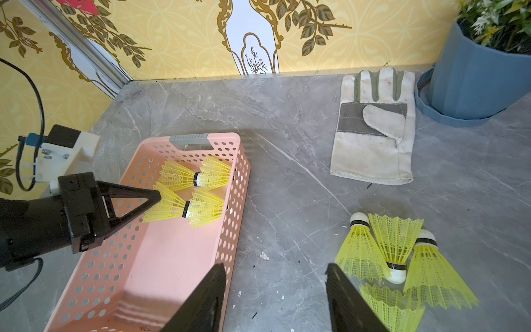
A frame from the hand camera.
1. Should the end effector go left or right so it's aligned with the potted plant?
right
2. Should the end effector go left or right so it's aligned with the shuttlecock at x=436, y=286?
right
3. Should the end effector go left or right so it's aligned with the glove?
right
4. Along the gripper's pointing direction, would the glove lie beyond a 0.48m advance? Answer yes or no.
No.
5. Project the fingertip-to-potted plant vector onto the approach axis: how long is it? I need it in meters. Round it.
0.22
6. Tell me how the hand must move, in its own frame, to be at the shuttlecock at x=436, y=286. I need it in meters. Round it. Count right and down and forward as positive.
(0.18, 0.11, 0.07)
